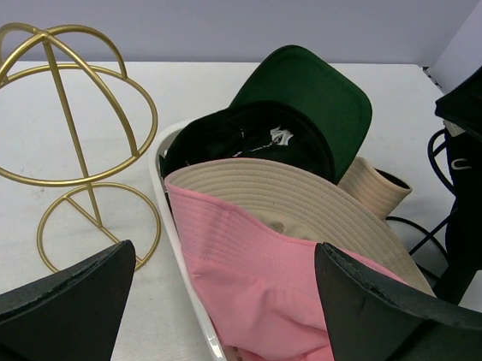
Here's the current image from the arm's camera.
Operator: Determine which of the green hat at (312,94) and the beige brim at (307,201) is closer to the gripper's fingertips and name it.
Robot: The beige brim.
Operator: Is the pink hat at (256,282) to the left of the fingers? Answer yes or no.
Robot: No.
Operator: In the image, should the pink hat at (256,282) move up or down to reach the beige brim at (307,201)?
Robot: Up.
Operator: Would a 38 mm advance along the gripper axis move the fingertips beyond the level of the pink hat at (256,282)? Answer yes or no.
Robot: No.
